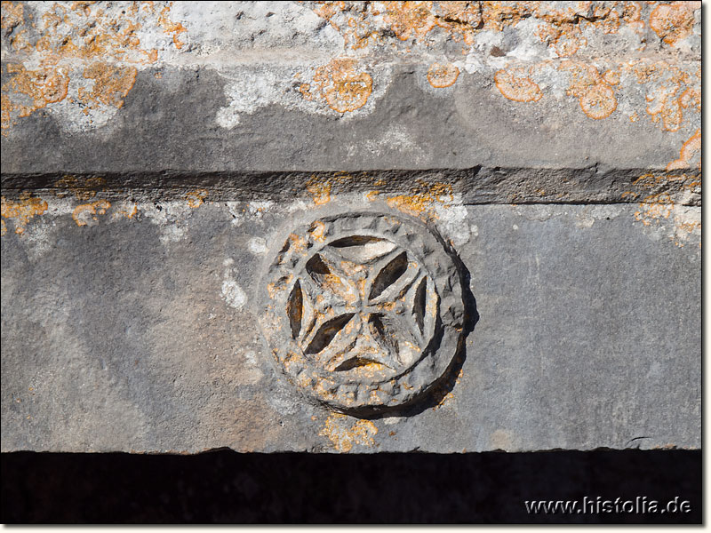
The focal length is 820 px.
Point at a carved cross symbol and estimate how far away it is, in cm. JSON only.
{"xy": [362, 306], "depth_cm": 97.3}
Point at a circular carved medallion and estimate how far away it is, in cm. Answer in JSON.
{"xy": [363, 310], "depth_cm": 97.4}
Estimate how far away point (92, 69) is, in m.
0.978
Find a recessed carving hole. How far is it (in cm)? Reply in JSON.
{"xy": [363, 248], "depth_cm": 99.5}
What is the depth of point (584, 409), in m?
1.004
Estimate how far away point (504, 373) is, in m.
1.004
